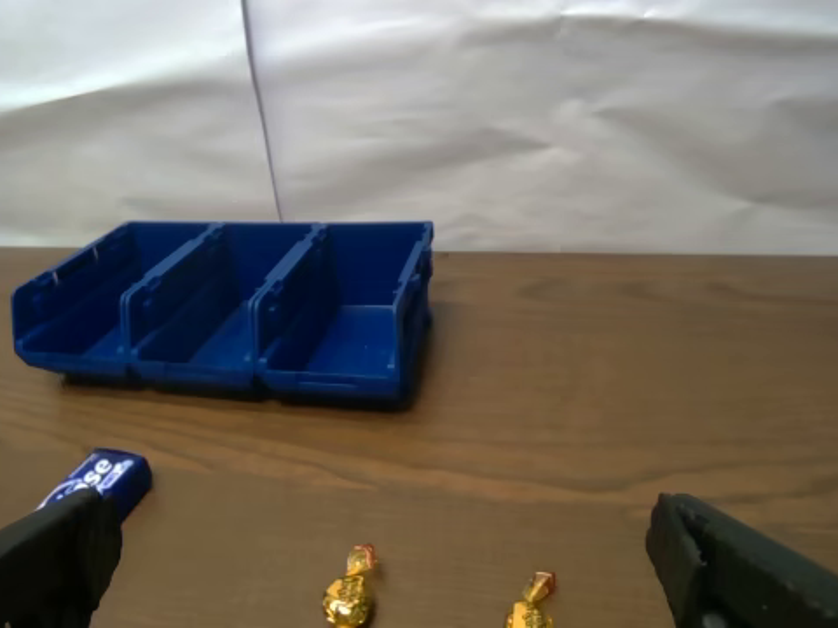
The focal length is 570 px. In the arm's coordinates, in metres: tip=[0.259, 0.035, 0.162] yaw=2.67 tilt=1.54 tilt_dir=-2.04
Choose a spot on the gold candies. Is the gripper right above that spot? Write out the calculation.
Gold candies: at (351, 590)
Going straight down, the gripper lands: below the picture
Gap right in the picture ≈ -0.034 m
Gap up in the picture ≈ 0.094 m
Picture right, in the arm's axes = (cos(yaw), sin(yaw)) = (cos(2.67), sin(2.67)) = (-0.891, 0.454)
Picture up, in the arm's axes = (-sin(yaw), cos(yaw)) = (-0.454, -0.891)
Move = gap right · picture right + gap up · picture up = -0.034 · (-0.891, 0.454) + 0.094 · (-0.454, -0.891) = (-0.012, -0.099) m
Target = tip + move = (0.259, 0.035) + (-0.012, -0.099) = (0.247, -0.064) m
Length of the move = √((-0.012)² + (-0.099)²) = 0.100 m
Lined up (within 0.02 m)? 0.100 ≥ 0.02, so no
